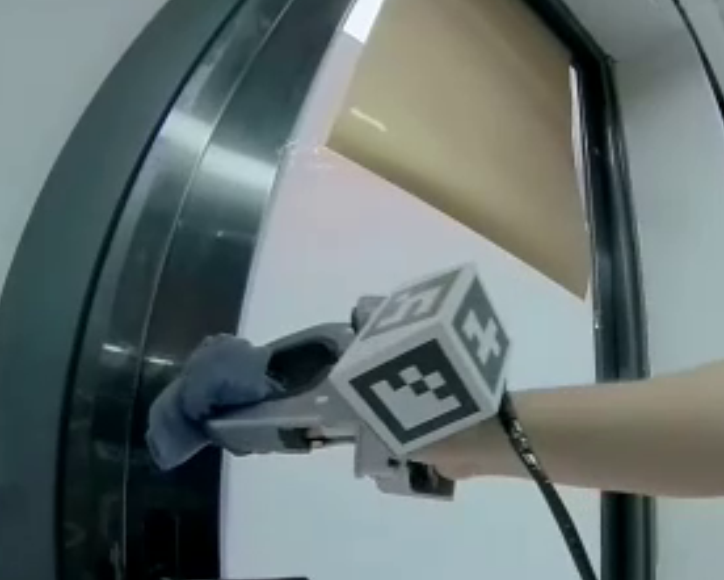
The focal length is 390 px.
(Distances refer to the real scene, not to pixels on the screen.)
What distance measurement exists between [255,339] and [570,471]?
1.033 feet

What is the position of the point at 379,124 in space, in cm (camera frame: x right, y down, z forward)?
(1.4, -22.5, 57.7)

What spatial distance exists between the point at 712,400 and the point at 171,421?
0.349 metres

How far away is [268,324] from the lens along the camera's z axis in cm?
42.5

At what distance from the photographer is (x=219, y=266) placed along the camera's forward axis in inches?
16.04

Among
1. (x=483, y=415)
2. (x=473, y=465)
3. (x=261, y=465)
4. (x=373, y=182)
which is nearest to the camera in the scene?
(x=483, y=415)

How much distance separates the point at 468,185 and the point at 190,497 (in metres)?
0.550

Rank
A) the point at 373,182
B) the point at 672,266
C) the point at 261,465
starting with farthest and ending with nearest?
the point at 672,266, the point at 373,182, the point at 261,465

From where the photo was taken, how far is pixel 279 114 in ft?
1.658

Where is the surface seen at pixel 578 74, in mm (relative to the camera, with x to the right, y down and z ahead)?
(563, -686, 1082)

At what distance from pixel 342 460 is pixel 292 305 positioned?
6.63 inches

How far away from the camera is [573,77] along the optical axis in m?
1.016

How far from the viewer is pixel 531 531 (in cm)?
48.4

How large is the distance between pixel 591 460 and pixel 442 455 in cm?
10.0

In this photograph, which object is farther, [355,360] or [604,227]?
[604,227]

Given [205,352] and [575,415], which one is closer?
[575,415]

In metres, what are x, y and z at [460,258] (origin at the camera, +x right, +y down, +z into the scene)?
(0.140, -0.050, 0.597)

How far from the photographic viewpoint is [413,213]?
0.575 m

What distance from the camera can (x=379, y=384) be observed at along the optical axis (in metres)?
0.195

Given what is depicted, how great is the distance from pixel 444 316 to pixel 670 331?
76.6 cm

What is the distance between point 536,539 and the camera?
0.482 meters

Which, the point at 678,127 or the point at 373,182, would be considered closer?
the point at 373,182

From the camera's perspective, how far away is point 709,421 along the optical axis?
0.164 metres
